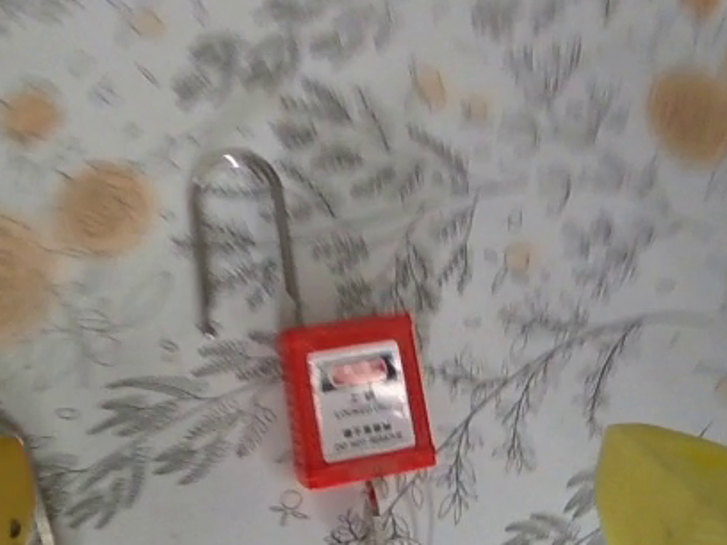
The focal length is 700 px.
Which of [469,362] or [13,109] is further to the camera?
[469,362]

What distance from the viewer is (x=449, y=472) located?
0.749 ft

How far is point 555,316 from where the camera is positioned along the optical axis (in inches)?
9.68

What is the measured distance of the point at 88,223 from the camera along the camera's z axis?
20.6 centimetres

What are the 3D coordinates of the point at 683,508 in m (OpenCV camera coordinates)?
(0.034, 0.025, 0.080)

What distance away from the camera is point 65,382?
0.199 metres

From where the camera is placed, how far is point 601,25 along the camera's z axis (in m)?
0.268

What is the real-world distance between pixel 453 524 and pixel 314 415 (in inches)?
2.47

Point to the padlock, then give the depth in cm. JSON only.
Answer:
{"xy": [355, 398], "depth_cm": 20.2}

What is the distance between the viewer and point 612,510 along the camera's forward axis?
9.7 centimetres

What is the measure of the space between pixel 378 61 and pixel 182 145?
7.5 centimetres

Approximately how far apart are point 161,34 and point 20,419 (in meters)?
0.128

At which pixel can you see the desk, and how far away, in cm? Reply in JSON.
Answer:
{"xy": [579, 52], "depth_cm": 26.4}

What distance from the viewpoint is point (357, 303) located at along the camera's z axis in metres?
0.227

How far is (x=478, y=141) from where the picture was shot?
9.72 inches

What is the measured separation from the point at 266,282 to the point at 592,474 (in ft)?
0.410

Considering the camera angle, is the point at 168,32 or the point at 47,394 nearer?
the point at 47,394

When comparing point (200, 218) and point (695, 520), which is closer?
point (695, 520)

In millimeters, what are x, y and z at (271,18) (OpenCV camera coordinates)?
(-32, -88, 231)
